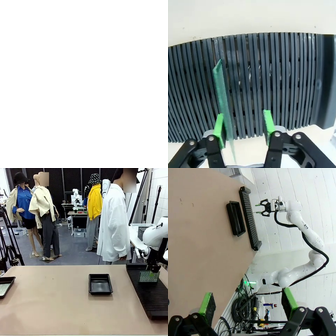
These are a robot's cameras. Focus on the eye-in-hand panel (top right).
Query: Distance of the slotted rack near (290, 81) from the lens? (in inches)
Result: 7.8 in
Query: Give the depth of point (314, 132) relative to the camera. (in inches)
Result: 10.7 in
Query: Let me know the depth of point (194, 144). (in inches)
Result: 3.5 in
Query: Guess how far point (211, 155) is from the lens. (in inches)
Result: 3.0 in
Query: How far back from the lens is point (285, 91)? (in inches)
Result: 7.9 in
